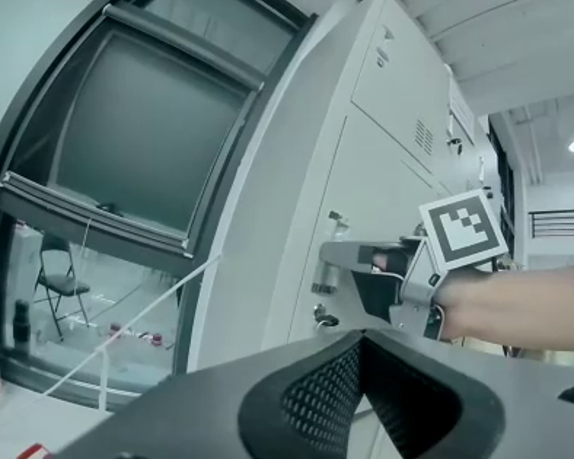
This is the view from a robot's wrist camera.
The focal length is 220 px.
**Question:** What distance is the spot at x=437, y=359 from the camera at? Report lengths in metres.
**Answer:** About 0.064 m.

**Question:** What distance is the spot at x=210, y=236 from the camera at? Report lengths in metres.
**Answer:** About 0.898 m.

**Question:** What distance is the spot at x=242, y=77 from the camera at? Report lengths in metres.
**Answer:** About 0.926 m.

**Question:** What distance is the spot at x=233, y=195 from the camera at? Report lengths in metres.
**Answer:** About 0.885 m.

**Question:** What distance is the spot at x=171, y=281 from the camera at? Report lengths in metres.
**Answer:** About 0.931 m.

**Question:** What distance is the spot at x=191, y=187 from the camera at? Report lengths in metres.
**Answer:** About 0.952 m.

